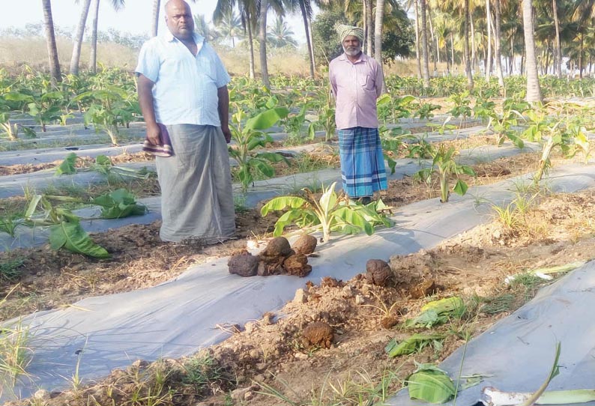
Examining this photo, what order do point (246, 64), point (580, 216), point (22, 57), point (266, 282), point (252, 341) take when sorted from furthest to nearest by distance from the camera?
point (246, 64) → point (22, 57) → point (580, 216) → point (266, 282) → point (252, 341)

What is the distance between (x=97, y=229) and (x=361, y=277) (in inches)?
80.6

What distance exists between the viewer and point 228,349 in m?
2.25

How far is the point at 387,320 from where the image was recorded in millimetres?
2490

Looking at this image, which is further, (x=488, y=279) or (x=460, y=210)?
(x=460, y=210)

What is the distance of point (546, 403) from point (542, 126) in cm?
546

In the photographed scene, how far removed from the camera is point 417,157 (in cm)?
603

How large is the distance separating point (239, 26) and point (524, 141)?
2425 inches

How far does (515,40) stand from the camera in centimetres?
3716

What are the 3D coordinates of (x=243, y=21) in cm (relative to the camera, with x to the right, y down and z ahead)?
(-268, -910, 2603)

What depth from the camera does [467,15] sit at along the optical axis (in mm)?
22812

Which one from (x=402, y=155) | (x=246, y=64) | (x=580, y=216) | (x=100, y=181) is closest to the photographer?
(x=580, y=216)

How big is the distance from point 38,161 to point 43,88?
5585 mm

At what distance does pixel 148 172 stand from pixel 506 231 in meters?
3.30

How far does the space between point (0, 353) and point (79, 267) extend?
1219 millimetres

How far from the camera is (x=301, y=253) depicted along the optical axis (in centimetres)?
298

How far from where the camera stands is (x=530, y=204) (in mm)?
4102

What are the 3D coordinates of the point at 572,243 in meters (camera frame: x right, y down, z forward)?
(1.76, 0.26, 3.34)

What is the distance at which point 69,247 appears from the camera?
10.3 ft

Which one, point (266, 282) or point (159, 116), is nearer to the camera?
point (266, 282)

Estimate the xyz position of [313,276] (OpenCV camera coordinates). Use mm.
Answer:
(91, 413, 2939)

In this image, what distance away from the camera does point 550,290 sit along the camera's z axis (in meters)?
2.33

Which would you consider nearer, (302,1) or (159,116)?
(159,116)
